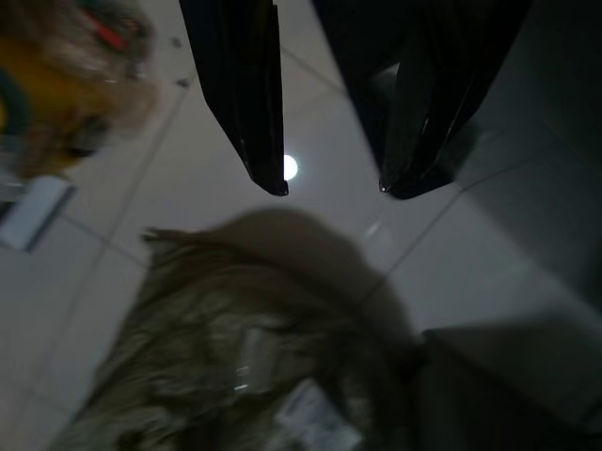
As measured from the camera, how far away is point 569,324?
2.781 ft

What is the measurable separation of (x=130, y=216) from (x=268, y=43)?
0.779 m

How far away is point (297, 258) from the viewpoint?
0.775 metres

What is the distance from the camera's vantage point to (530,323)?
0.848m

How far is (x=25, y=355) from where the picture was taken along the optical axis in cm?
86.7

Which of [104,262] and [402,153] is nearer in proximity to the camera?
[402,153]

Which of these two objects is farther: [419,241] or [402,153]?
[419,241]

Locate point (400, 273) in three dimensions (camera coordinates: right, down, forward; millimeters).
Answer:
(201, 107, 772)

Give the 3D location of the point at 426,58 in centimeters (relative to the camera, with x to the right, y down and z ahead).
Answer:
(2.4, -3.2, 7.4)

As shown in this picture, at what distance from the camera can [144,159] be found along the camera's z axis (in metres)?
0.730

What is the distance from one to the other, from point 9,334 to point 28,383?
0.120 meters

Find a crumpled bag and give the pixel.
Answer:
(235, 357)

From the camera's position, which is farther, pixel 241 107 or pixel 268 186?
pixel 268 186

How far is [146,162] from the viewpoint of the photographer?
73.1 cm

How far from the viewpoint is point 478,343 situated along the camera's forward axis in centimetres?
85.0

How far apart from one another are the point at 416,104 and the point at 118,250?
820 millimetres

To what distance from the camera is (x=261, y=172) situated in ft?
0.310
